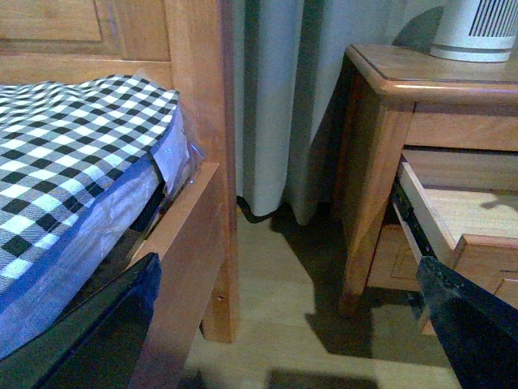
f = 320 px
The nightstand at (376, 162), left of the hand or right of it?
Right.
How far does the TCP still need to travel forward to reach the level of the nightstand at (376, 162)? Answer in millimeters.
354 millimeters.
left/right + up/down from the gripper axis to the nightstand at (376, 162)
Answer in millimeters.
Right: 163 millimeters / down: 119 millimeters.
